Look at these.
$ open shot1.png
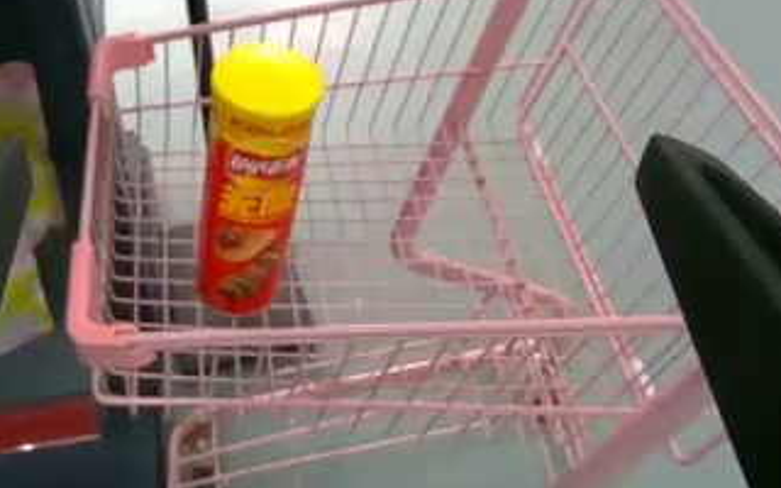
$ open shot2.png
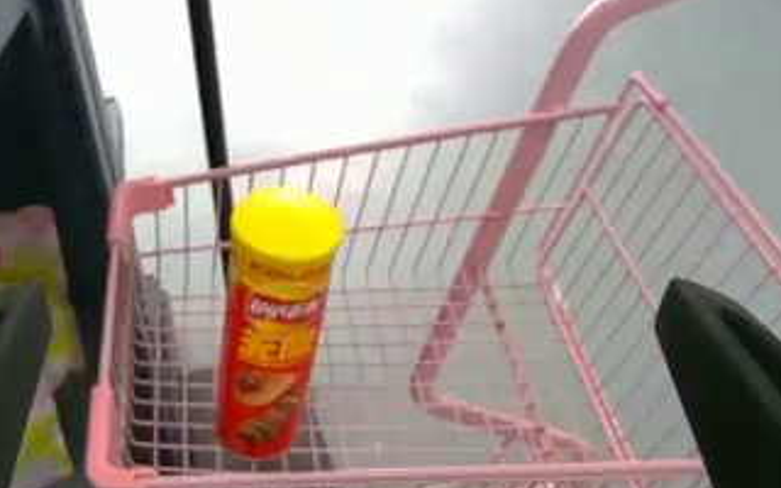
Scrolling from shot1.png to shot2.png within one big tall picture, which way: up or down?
up
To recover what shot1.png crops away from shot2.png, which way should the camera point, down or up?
up
